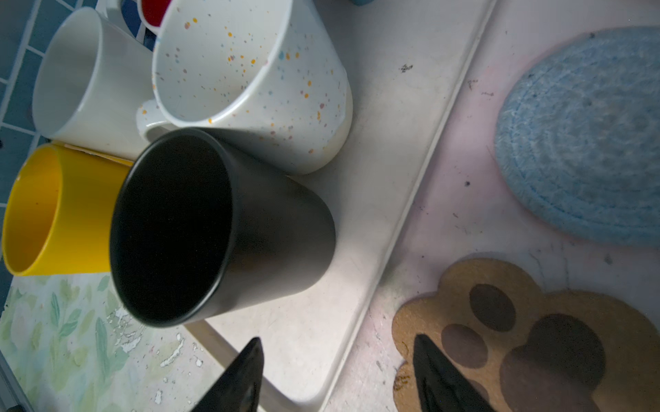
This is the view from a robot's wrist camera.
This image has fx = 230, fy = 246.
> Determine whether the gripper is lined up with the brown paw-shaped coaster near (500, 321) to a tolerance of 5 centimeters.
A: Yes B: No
B
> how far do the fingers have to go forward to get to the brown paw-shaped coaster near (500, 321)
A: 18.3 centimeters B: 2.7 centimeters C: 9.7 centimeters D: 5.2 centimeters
B
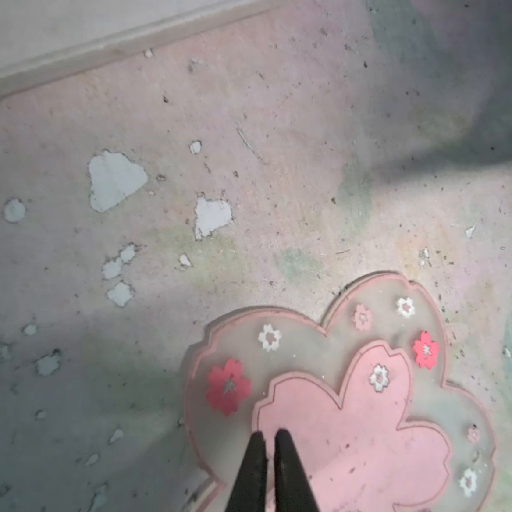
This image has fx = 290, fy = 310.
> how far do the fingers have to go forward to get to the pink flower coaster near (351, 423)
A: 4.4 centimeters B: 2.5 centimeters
B
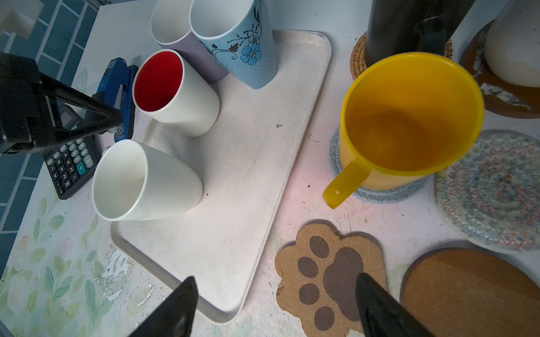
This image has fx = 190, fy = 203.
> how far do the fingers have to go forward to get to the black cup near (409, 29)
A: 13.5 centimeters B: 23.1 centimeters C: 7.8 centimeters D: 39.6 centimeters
A
